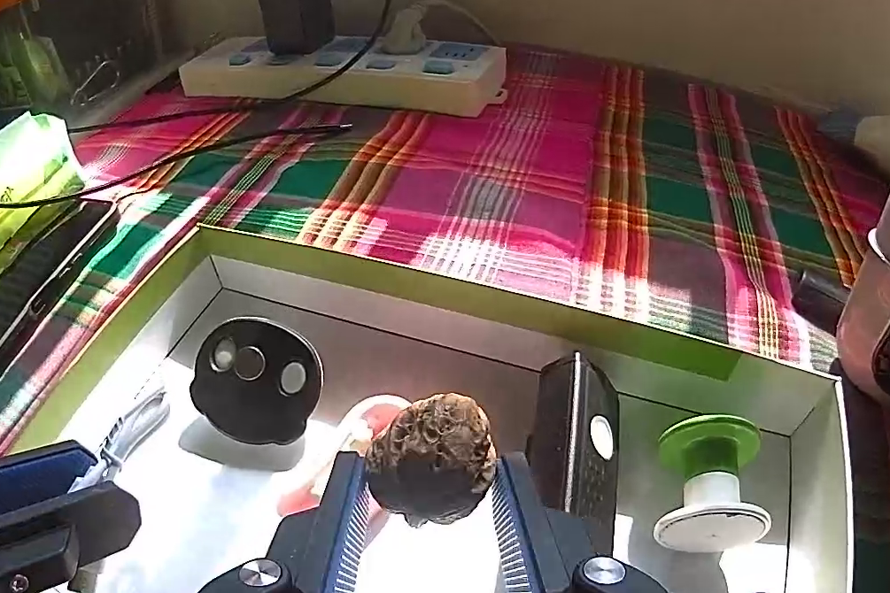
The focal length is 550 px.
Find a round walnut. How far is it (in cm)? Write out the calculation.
Position in the image: (435, 463)
Edges: (368, 475), (494, 447)
Apparent span = √((494 − 368)² + (475 − 447)²) = 129 px
Physical span ≈ 2.8 cm
Distance from the camera = focal length × physical span / apparent span = 550 × 2.8 / 129 = 11.9 cm
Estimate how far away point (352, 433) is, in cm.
15.9
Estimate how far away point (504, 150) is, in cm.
29.5
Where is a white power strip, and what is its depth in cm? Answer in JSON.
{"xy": [460, 79], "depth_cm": 31.1}
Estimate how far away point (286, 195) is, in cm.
27.6
